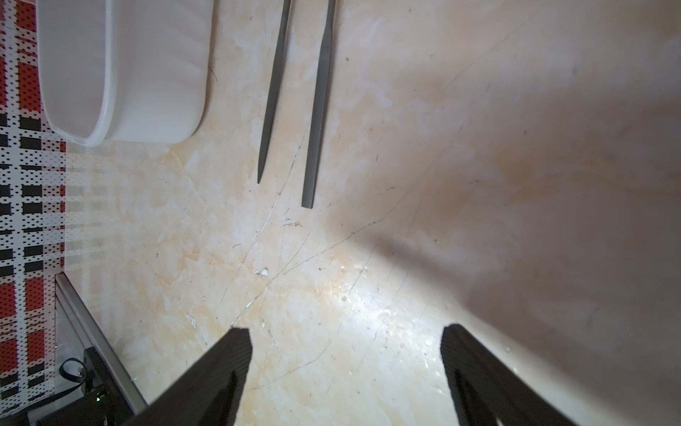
The scene depth at the spot at x=365, y=280 is 13.5 cm.
The scene depth at the spot at x=553, y=86 is 9.1 cm.
The scene depth at the spot at x=261, y=251 is 17.6 cm.
The scene depth at the spot at x=232, y=371 is 8.3 cm.
The scene depth at the spot at x=362, y=94 is 13.0 cm.
